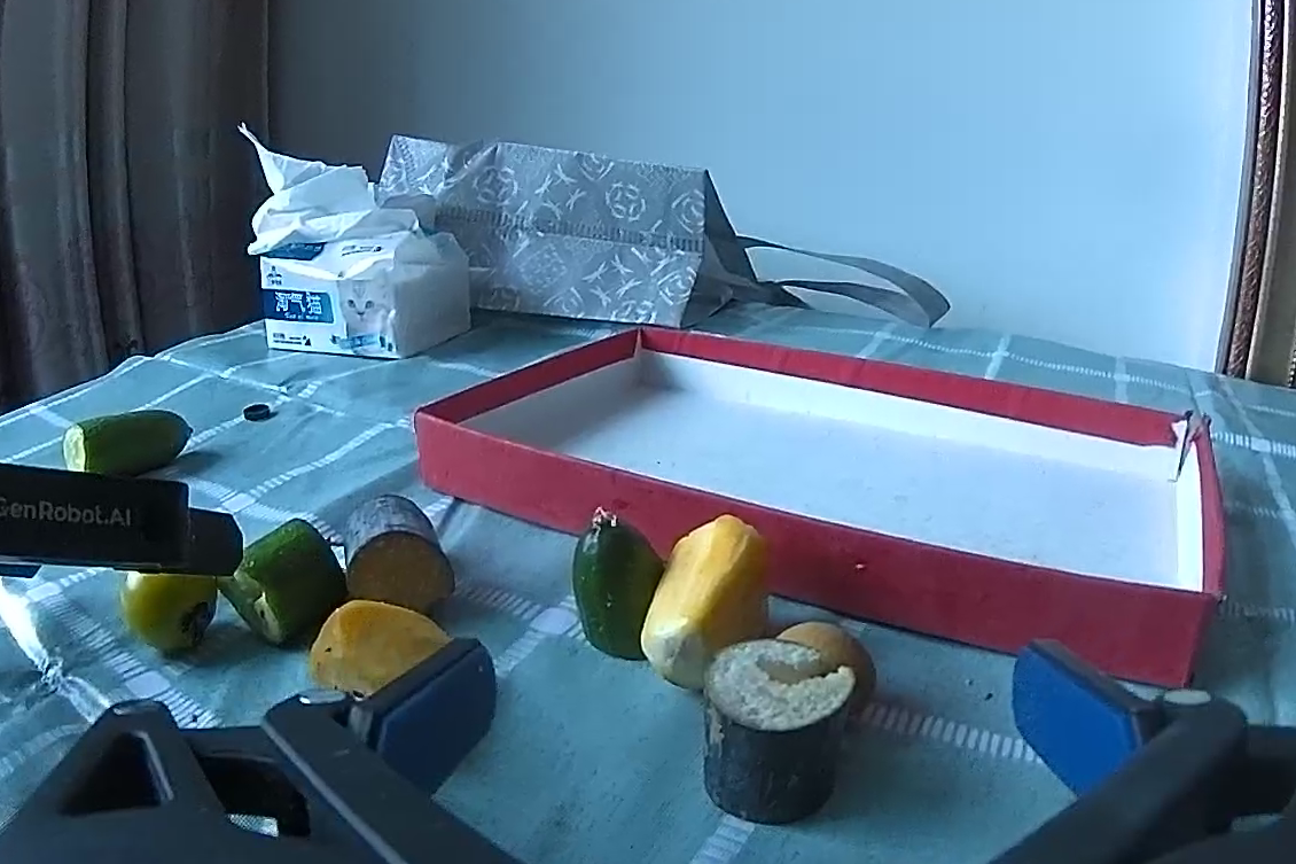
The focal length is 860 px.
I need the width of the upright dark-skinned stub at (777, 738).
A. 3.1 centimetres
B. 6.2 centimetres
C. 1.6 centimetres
A.

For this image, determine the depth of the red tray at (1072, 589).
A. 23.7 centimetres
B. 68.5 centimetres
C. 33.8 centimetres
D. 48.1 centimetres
A.

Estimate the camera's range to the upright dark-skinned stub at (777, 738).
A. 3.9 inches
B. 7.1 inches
B.

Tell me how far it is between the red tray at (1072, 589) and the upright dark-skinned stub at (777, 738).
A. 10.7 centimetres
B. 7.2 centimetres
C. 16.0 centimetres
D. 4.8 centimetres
A.

